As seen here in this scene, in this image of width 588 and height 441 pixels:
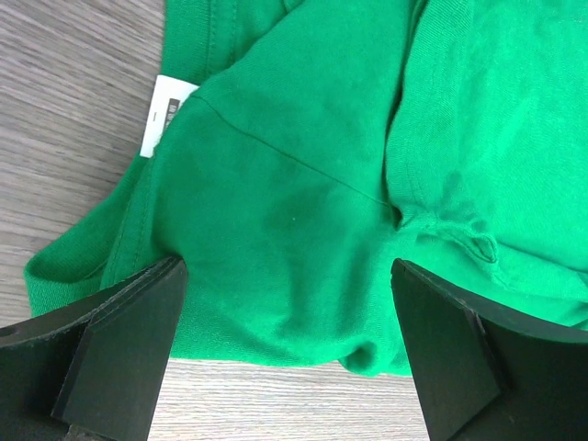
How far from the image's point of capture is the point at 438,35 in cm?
17.9

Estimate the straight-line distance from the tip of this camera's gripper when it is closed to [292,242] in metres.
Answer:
0.02

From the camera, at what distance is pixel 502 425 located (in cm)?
7.4

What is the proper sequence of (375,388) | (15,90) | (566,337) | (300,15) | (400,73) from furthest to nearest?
(375,388)
(400,73)
(300,15)
(15,90)
(566,337)

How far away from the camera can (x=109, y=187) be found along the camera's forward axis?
0.14 metres

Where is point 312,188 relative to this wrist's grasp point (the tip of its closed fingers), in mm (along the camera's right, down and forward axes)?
(12, -34, 20)

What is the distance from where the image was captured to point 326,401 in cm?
21.6

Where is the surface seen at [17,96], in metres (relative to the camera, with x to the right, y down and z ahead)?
(-0.090, -0.041, 0.116)

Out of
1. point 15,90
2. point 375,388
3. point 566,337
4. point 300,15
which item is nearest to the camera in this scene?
point 566,337

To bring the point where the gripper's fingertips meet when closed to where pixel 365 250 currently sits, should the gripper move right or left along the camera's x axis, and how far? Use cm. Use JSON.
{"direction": "right", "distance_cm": 4.0}

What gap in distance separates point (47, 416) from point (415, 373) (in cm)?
10.3

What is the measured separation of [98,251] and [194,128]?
0.06 metres

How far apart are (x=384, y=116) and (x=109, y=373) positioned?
155 millimetres

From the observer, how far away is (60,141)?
124mm

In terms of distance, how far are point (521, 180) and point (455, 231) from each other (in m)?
0.08

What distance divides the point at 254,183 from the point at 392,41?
0.10 meters

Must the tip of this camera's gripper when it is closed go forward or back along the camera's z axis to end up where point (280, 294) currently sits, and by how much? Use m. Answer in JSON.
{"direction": "forward", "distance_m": 0.022}

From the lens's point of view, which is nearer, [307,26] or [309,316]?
[307,26]

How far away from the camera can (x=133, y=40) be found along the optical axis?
0.416 feet

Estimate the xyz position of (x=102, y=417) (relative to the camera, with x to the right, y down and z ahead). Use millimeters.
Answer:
(-46, 47, 85)

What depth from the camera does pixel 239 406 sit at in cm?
18.7

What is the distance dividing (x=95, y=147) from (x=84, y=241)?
0.04 m

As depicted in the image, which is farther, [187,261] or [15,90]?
[187,261]

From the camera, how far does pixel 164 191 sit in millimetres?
142

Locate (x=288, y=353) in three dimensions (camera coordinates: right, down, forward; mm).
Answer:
(-3, 65, 178)

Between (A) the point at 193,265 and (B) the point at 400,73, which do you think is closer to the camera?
(A) the point at 193,265

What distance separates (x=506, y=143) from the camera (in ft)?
0.75
